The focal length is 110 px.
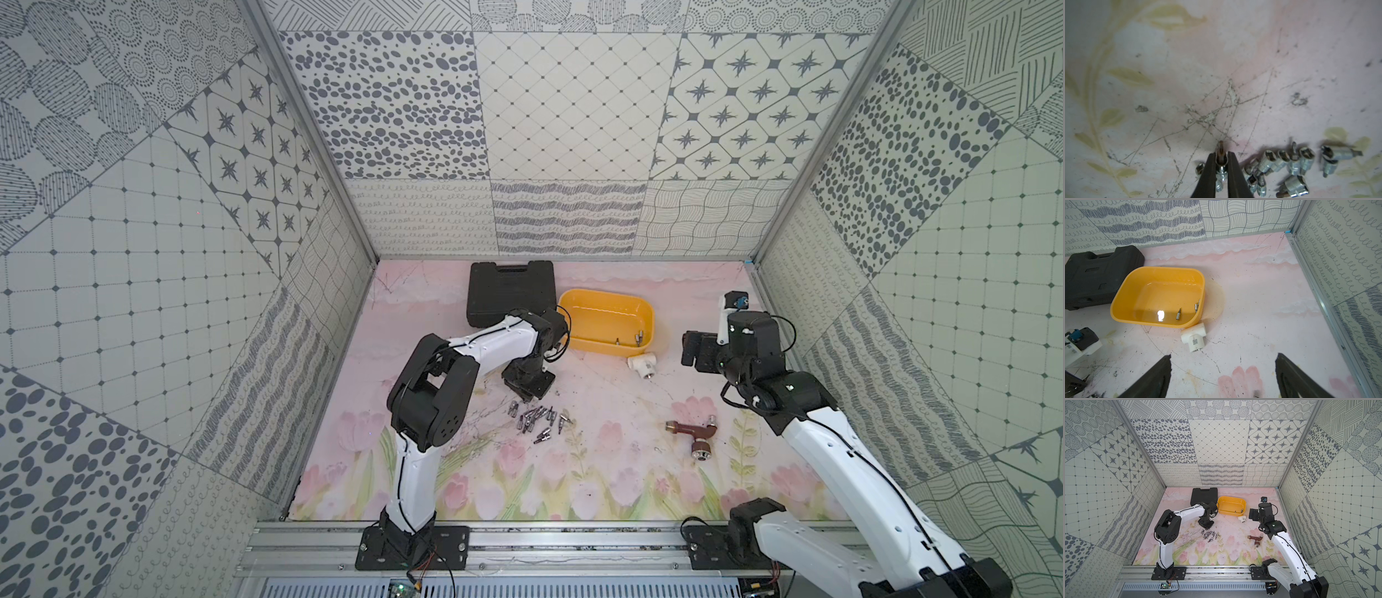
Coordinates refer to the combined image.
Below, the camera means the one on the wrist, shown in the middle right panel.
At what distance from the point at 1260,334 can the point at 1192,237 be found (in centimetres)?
46.2

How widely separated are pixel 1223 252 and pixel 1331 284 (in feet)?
1.260

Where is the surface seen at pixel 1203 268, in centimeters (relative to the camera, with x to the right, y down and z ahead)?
(-6.8, -9.6, 41.0)

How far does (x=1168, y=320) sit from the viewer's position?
330 millimetres

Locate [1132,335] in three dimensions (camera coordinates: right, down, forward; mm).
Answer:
(-260, 107, 322)

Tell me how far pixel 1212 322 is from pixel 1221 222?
0.378 meters

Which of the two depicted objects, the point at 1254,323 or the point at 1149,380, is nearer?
the point at 1149,380

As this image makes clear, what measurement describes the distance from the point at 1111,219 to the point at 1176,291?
364 mm

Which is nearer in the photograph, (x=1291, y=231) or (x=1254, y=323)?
(x=1254, y=323)

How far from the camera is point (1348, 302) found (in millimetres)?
317

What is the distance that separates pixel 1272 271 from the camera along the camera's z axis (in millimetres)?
385

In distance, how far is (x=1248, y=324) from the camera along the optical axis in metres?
0.314

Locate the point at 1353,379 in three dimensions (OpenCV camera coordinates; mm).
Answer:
(295, 174, 249)

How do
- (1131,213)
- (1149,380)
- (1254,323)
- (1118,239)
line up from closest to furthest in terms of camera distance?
(1149,380) < (1254,323) < (1131,213) < (1118,239)

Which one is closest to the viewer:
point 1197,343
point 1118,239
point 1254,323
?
point 1197,343

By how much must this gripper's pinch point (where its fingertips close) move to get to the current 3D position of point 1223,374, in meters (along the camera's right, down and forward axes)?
(0.002, 0.126, 0.173)

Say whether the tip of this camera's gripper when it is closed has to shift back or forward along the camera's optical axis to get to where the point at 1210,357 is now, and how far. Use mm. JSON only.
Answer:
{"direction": "forward", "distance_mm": 190}

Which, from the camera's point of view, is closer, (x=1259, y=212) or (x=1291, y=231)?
(x=1259, y=212)

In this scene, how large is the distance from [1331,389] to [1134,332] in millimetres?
512

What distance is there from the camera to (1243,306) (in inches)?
13.26

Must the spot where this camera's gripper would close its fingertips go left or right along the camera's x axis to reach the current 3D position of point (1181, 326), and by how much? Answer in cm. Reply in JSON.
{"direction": "left", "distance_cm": 9.3}

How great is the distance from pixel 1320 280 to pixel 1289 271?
13.5 centimetres

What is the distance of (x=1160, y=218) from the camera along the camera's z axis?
424mm

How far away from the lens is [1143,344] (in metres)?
0.310

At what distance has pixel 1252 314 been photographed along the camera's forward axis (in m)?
0.326

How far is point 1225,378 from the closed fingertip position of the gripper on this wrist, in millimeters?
215

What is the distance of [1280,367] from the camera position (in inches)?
3.32
